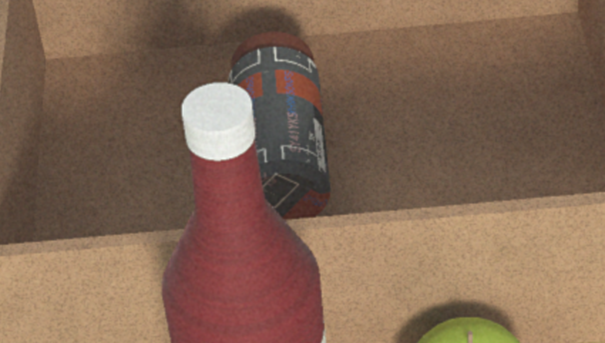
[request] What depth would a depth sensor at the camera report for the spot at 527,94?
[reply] 112.4 centimeters.
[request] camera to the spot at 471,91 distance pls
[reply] 113.0 centimeters.
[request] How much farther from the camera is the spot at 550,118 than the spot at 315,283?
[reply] 33.1 centimeters.
